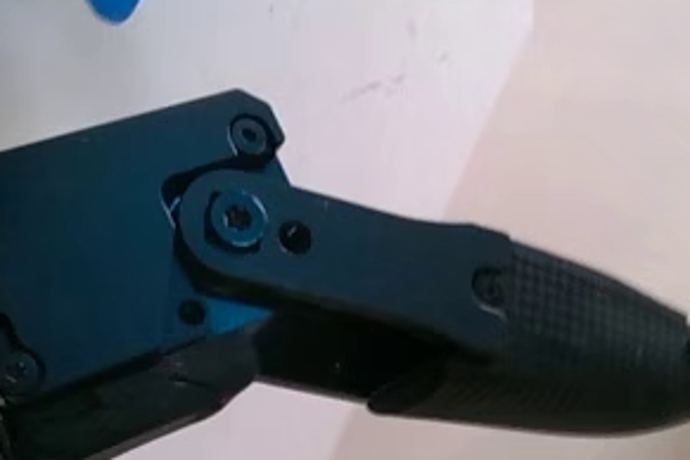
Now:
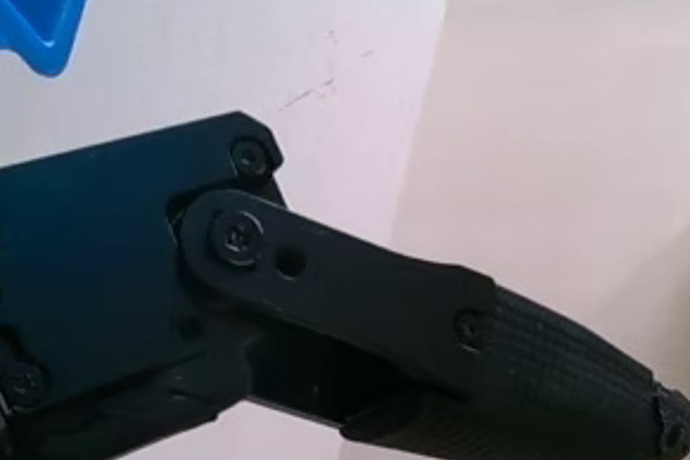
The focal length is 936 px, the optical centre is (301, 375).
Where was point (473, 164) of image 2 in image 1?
[525, 190]
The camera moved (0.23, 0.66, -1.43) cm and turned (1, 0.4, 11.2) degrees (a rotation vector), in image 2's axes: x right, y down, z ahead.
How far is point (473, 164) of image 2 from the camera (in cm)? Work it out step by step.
Match in image 1: (525, 190)
Lens distortion: small
With the camera's turn undone = (525, 190) rotated by (-1, -0.4, -11.2) degrees = (479, 168)
Shift in x = 479 - 473 = 6 px, too small to triangulate
Estimated depth ~ 73.9 cm
